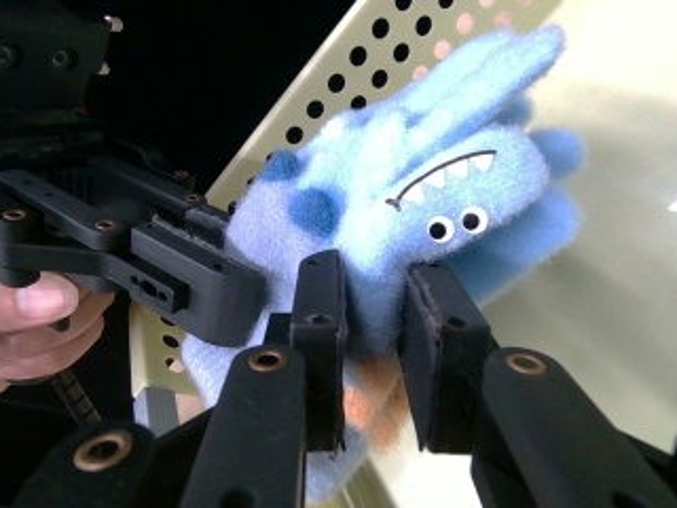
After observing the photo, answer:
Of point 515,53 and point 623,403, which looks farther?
point 623,403

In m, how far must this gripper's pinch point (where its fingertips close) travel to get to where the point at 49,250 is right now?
0.08

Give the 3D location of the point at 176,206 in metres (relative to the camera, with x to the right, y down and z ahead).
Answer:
(-0.055, -0.016, 0.154)

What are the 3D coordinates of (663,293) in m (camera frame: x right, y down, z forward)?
(0.104, 0.013, 0.151)

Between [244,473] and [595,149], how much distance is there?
19.2 cm

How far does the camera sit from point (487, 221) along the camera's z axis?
0.09 m

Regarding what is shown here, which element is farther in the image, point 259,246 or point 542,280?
point 542,280

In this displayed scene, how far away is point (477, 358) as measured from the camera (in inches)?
2.65

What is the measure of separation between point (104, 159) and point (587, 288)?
0.595 ft

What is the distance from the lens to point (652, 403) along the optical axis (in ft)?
0.46

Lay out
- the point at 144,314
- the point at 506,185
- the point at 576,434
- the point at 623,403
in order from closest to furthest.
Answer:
the point at 576,434, the point at 506,185, the point at 623,403, the point at 144,314

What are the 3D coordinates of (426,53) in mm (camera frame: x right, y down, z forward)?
(40, -92, 213)

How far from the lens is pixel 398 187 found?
91 millimetres

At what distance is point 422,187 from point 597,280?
11.1cm

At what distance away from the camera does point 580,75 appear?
204 millimetres

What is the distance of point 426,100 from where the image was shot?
0.335 ft

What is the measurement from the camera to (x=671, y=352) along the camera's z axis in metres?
0.14

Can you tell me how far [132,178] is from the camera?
0.16m

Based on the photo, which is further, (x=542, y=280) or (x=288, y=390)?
(x=542, y=280)

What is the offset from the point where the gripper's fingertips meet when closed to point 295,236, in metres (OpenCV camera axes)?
(-0.017, -0.014, 0.015)

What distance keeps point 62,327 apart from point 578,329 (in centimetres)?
18.2

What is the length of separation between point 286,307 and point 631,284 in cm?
11.8

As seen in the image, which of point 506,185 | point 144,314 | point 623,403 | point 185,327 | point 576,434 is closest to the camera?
point 576,434

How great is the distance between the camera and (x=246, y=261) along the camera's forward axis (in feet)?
0.44

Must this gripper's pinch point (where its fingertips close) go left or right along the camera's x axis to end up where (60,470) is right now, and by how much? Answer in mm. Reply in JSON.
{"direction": "left", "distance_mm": 34}

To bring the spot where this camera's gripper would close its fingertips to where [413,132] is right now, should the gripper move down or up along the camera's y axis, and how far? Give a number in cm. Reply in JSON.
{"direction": "up", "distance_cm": 3.3}

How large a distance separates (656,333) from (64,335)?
0.692ft
